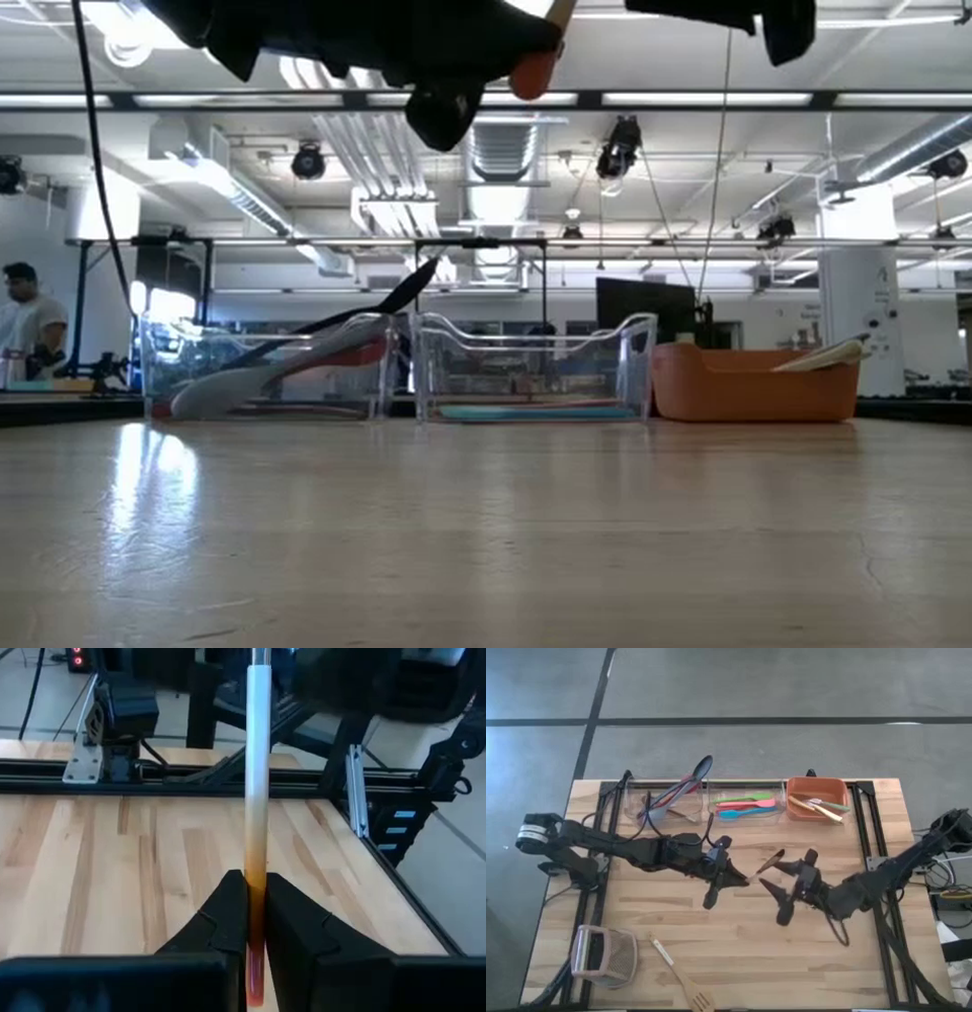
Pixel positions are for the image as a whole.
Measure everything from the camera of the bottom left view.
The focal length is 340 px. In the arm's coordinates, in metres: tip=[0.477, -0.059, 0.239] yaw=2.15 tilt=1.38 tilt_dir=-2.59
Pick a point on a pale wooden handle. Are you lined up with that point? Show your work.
Pale wooden handle: at (259, 760)
Where the gripper would land if it went straight down: (255, 886)
Gap right in the image ≈ -0.005 m
Gap up in the image ≈ 0.001 m
Image right, in the arm's axes = (cos(yaw), sin(yaw)) = (cos(2.15), sin(2.15)) = (-0.547, 0.837)
Image up, in the arm's axes = (-sin(yaw), cos(yaw)) = (-0.837, -0.547)
Move = gap right × image right + gap up × image up = -0.005 × (-0.547, 0.837) + 0.001 × (-0.837, -0.547) = (0.002, -0.005) m
Target = tip + move = (0.477, -0.059) + (0.002, -0.005) = (0.479, -0.064) m
Length of the move = √(0.002² + (-0.005)²) = 0.005 m
Lined up (within 0.02 m)? 0.005 < 0.02, so yes
